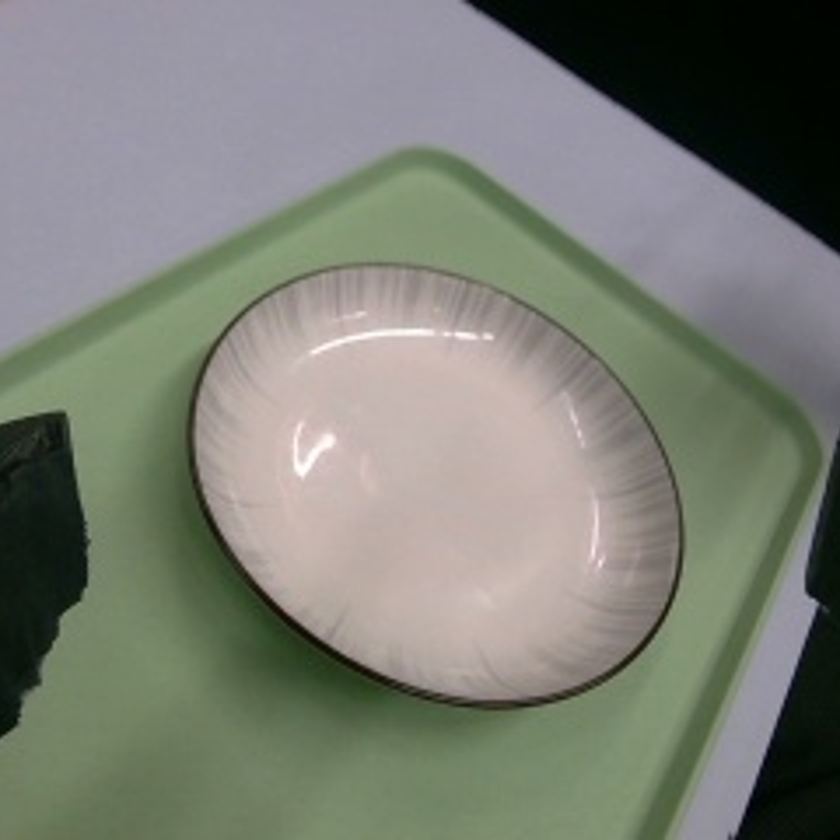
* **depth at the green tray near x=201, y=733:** 22 centimeters
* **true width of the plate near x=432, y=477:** 18 centimeters
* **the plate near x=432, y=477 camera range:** 29 centimeters
